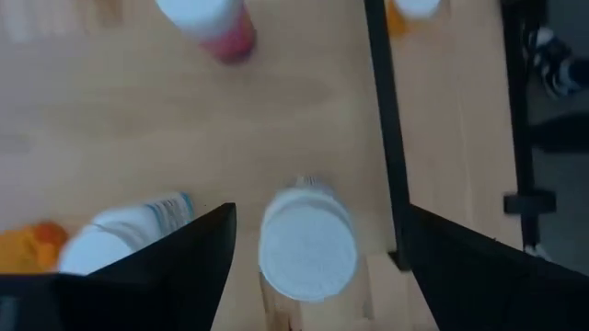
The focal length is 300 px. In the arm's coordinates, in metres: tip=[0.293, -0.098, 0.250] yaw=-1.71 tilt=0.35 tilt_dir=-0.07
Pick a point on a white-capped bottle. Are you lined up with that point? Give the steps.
White-capped bottle: at (306, 247)
Going straight down, the gripper lands at: (320, 211)
Error right in the image ≈ -0.007 m
Error up in the image ≈ -0.017 m
Image right, in the arm's axes = (cos(yaw), sin(yaw)) = (cos(-1.71), sin(-1.71)) = (-0.139, -0.990)
Image up, in the arm's axes = (-sin(yaw), cos(yaw)) = (0.990, -0.139)
Move = error right * image right + error up * image up = -0.007 * (-0.139, -0.990) + (-0.017) * (0.990, -0.139) = (-0.016, 0.009) m
New position = tip + move = (0.293, -0.098) + (-0.016, 0.009) = (0.277, -0.089) m
Length of the move = sqrt((-0.016)^2 + 0.009^2) = 0.018 m
Lined up (within 0.02 m)? 0.018 < 0.02, so yes
